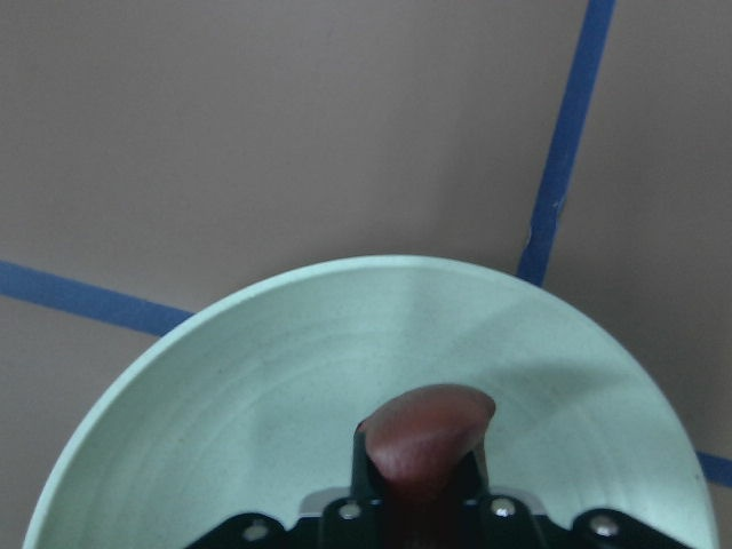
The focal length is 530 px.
in the picture how much farther away pixel [315, 403] is than pixel [323, 515]
[millimetres]

about 51 mm

Estimate, in the real 3D scene, the distance from pixel [323, 515] to pixel [25, 180]. [millimetres]

about 132 mm

Using depth, how far is pixel [148, 292] from pixel [315, 403]? [millimetres]

about 62 mm

Could you tell me how far apart pixel [627, 181] and pixel [396, 52] really are? [millimetres]

about 92 mm

How far does the camera sit from pixel [627, 181]? [millimetres]

about 185 mm

How far is pixel [148, 390] from where the picture was taken? [millimetres]

about 143 mm

Checking: how far is pixel [396, 52] from my camera right now? [millimetres]

about 176 mm

